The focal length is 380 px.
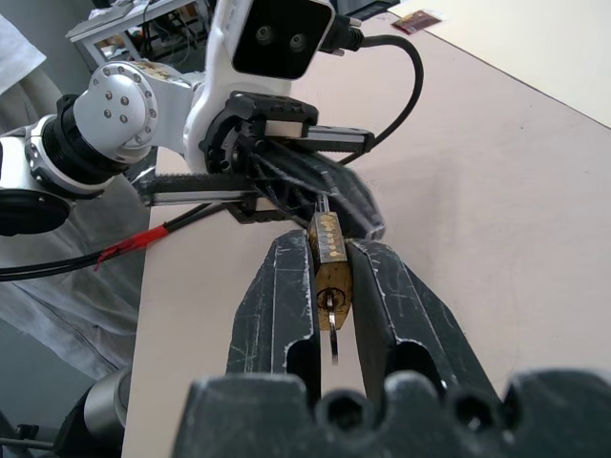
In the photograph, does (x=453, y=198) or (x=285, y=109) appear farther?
(x=453, y=198)

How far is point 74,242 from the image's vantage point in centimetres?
73.5

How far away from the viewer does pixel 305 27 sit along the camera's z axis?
6.76 inches

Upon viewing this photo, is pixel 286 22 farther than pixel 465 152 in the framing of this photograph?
No

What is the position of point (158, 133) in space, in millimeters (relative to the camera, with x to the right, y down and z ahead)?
(-94, -63, 251)

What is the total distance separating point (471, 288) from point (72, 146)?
0.924 feet

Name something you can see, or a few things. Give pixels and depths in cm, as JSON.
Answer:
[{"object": "brass padlock", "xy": [331, 259], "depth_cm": 8.8}, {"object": "thin silvery shackle", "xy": [323, 203], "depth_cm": 13.2}]

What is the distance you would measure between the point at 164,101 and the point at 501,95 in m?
0.30

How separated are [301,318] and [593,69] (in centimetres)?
41.3

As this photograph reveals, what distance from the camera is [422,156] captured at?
1.061ft

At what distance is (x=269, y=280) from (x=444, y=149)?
0.29 m

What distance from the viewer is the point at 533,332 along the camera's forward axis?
0.637 ft

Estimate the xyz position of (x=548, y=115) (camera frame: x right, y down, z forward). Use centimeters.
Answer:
(20.5, -9.3, 31.3)

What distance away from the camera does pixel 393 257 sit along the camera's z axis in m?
0.08

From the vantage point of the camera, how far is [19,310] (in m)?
0.73

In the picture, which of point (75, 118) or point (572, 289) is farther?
point (75, 118)

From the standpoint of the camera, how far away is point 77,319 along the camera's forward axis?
760 millimetres

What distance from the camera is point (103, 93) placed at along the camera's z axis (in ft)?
0.80
